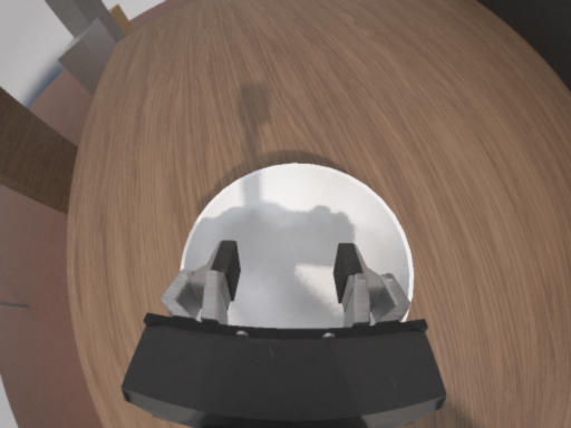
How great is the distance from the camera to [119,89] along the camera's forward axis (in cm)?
33.8

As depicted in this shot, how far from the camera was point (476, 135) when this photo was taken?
0.213 m

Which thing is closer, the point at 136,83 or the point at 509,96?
the point at 509,96

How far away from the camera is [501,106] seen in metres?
0.221

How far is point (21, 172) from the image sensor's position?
0.741 m

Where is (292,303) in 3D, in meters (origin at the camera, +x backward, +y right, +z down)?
(-0.187, 0.006, 0.075)

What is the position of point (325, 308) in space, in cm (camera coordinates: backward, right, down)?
(-18.2, 3.3, 7.8)

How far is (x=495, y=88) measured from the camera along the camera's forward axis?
23.2cm

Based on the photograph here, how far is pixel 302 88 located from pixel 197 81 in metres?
0.161

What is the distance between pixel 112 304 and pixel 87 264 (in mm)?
74

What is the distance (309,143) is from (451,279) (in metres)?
0.195

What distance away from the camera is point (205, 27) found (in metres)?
0.360

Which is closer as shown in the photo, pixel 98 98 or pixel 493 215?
pixel 493 215

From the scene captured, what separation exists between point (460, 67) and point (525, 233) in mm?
268

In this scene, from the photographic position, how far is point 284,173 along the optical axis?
0.178m

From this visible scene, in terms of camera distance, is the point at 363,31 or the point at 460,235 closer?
the point at 460,235

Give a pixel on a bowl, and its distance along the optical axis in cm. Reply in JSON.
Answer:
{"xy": [297, 243], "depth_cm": 20.2}

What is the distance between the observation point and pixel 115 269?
0.732 feet
